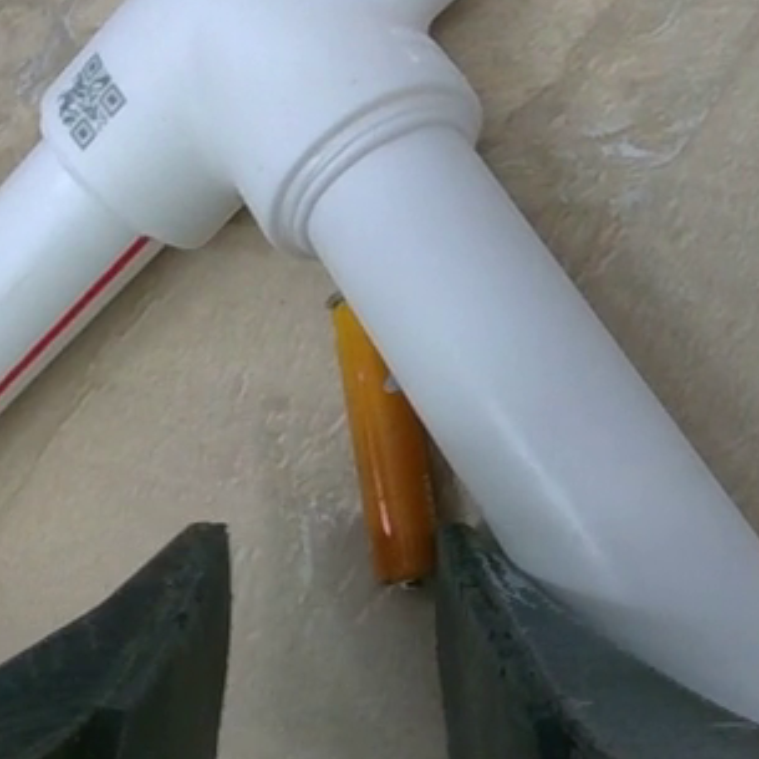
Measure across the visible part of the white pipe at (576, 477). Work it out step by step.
Physical size ≈ 2.4 cm
Opposite edges: (498, 535), (662, 414)
Size in the image = √((662 - 498)² + (535 - 414)²) = 204 px
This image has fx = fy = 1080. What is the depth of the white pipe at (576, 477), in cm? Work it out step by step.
Depth = focal length × physical size / size in the image = 1080 × 2.4 / 204 = 12.7 cm
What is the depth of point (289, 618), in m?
0.167
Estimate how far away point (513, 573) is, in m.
0.121
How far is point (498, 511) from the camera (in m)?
0.128
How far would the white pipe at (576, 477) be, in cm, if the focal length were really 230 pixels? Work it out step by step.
Depth = focal length × physical size / size in the image = 230 × 2.4 / 204 = 2.7 cm
